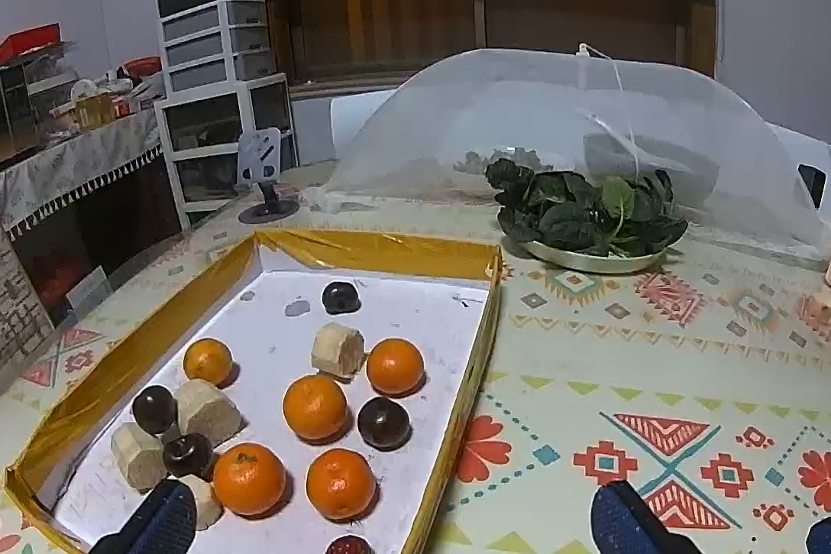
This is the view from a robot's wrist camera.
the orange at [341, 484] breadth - 31 millimetres
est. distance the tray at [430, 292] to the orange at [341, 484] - 215 millimetres
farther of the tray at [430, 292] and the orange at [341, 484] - the tray
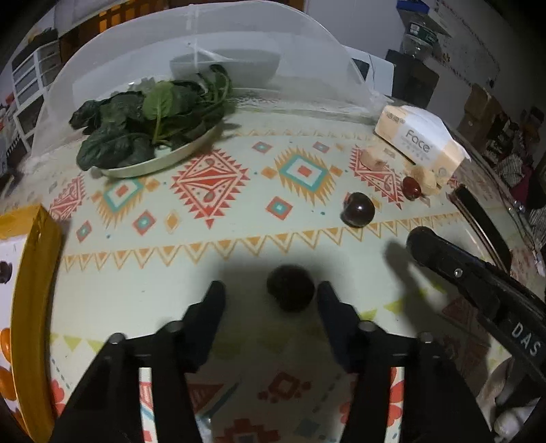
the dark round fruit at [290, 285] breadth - 24 millimetres
